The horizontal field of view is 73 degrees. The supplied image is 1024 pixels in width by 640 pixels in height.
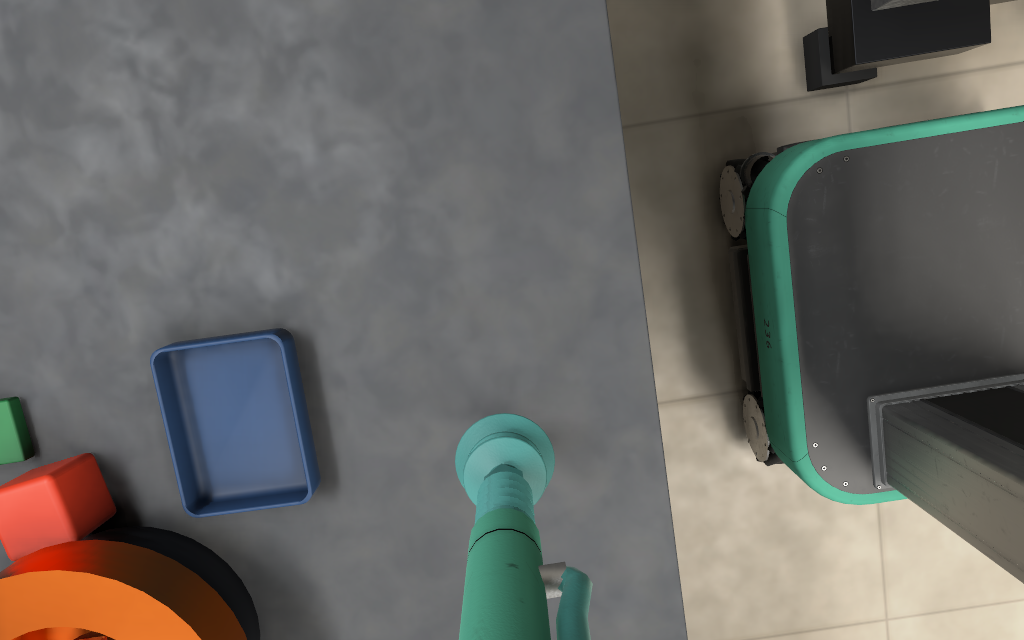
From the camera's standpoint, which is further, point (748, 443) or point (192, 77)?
point (748, 443)

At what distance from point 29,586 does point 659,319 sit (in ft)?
3.31

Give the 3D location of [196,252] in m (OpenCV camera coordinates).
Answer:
(-0.215, -0.046, 0.467)

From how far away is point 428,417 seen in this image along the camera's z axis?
487mm

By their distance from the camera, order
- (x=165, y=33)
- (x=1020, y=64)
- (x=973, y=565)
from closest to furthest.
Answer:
(x=165, y=33)
(x=1020, y=64)
(x=973, y=565)

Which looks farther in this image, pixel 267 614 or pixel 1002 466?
pixel 1002 466

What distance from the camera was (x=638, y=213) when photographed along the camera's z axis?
120.6cm

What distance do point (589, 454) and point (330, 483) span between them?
0.616 ft

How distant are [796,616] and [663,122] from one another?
0.97 m

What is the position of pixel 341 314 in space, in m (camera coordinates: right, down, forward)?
(-0.118, -0.004, 0.475)

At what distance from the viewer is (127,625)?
0.42 meters

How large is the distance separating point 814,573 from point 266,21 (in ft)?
4.38

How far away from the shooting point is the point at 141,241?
46.6cm

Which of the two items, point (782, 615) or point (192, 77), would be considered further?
point (782, 615)

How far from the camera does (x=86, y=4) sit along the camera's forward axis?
441mm

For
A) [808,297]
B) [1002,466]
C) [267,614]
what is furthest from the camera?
[808,297]

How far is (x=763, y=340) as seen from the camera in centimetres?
105.6

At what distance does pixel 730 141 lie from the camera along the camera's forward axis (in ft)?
3.89

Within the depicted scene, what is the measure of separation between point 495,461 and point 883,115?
1230 mm

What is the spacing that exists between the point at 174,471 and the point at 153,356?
95mm

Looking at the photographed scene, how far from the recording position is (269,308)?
0.47m

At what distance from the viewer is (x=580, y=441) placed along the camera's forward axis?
1.610 feet

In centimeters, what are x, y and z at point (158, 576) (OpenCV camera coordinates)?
(-22.2, 16.1, 43.0)
